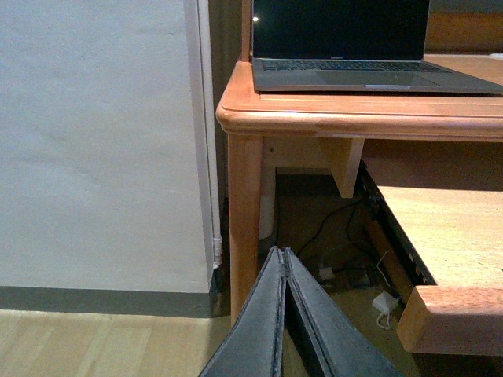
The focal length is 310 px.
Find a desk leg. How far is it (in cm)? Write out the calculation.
Location: (244, 213)
Edges: (229, 230), (258, 230)
Size in pixels = 258 − 229 = 29 px
Physical size ≈ 3.8 cm
Distance = focal length × physical size / size in pixels = 310 × 3.8 / 29 = 40.6 cm
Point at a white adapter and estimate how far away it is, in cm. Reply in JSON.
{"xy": [385, 304], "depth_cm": 99.8}
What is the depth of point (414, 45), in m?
0.538
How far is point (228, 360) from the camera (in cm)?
5.8
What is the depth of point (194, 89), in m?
0.619
